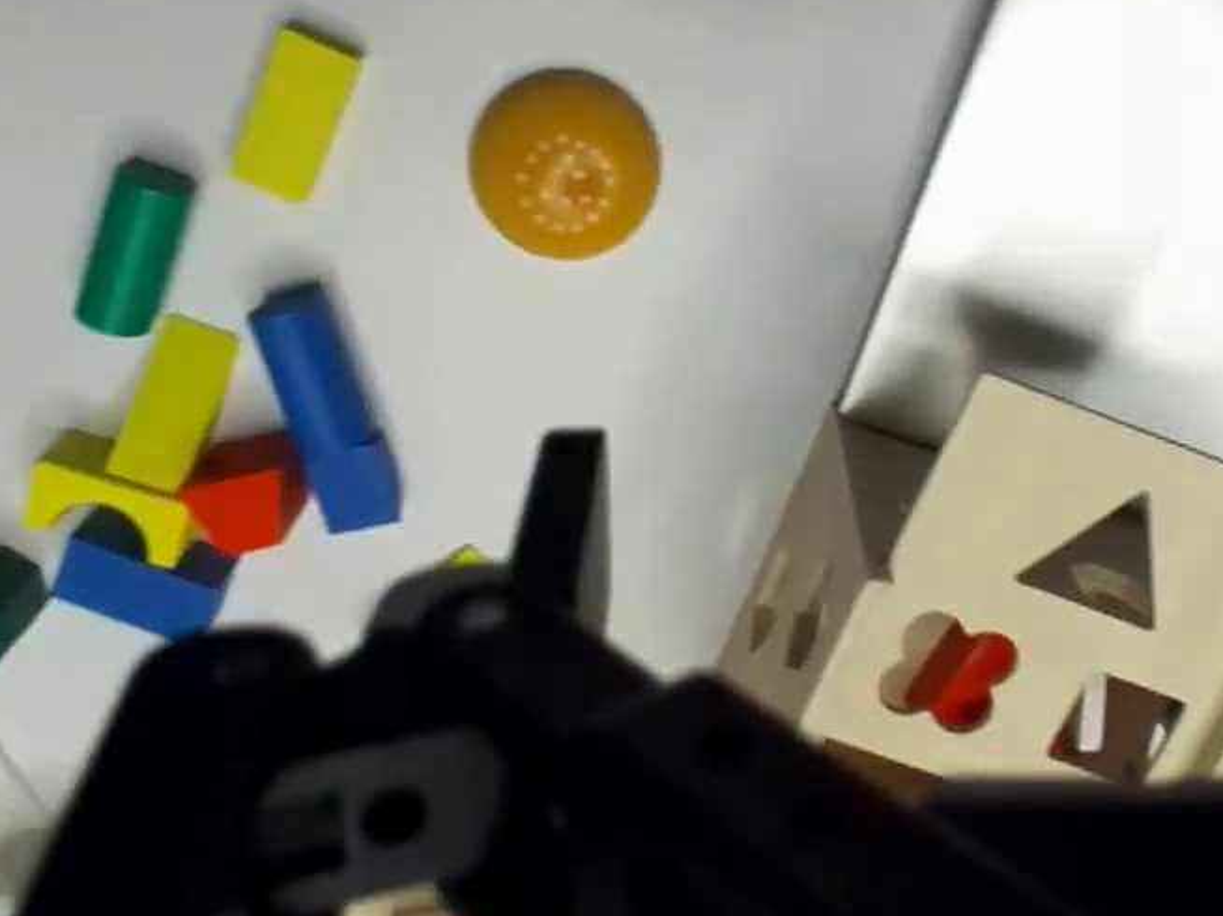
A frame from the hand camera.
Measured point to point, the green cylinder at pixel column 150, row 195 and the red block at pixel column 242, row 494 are 12 centimeters apart.
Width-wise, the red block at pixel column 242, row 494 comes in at 4 centimeters.
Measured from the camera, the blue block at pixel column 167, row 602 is 54 centimeters away.
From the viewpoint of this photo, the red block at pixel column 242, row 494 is 52 centimeters away.
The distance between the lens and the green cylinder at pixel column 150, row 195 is 50 centimeters.
